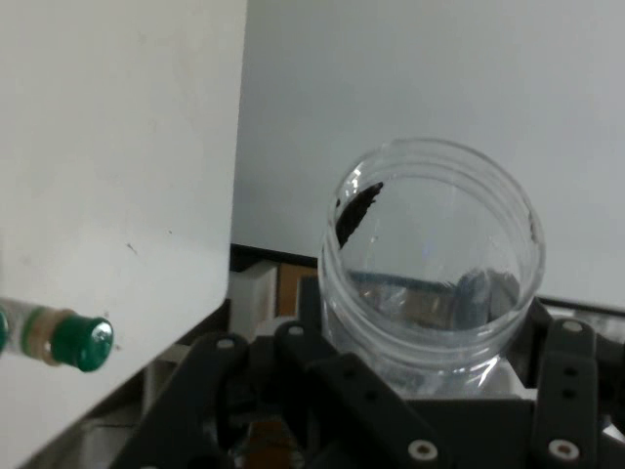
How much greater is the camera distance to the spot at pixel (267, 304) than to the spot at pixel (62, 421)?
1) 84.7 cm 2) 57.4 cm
1) 84.7 cm

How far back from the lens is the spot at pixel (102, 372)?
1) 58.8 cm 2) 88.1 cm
1) 58.8 cm

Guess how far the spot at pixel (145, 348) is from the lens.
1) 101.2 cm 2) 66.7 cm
2) 66.7 cm

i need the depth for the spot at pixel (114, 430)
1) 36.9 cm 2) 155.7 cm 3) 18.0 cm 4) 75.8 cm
2) 155.7 cm

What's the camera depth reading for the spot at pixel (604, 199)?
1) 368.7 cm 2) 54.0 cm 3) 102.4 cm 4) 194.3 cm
3) 102.4 cm

